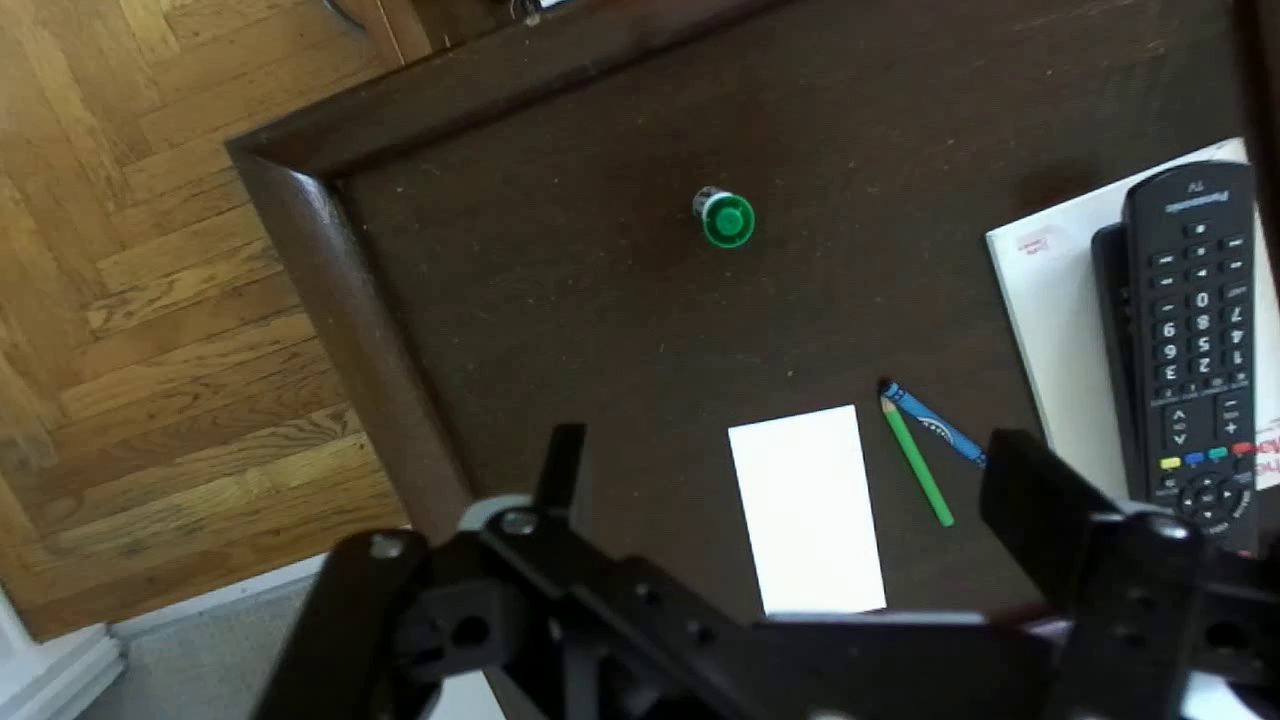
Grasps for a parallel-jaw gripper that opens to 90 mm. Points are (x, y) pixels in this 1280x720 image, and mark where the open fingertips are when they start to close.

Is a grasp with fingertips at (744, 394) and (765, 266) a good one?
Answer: No

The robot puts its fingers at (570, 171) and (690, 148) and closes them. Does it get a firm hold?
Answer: No

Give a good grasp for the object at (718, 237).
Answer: [[689, 254], [760, 178]]

